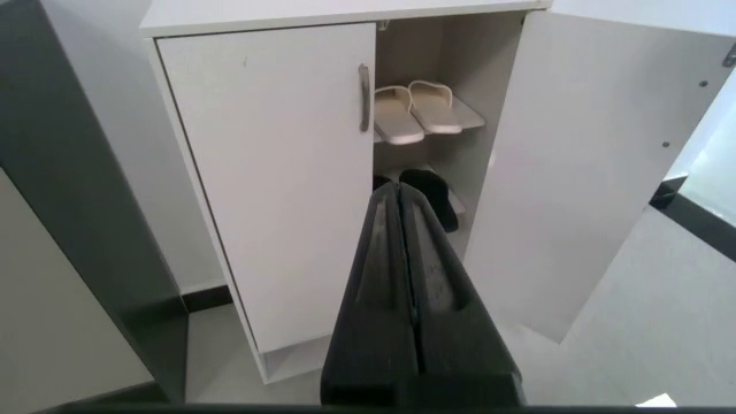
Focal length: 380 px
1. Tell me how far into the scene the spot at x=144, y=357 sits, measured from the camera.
Close to 67cm.
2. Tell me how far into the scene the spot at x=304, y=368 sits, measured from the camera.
Close to 86cm.
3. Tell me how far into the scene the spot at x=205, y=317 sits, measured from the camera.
Close to 97cm.
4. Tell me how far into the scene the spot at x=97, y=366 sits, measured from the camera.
Close to 65cm.
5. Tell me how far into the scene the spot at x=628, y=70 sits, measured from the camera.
Close to 47cm.
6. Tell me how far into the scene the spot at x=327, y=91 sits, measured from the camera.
Close to 49cm.
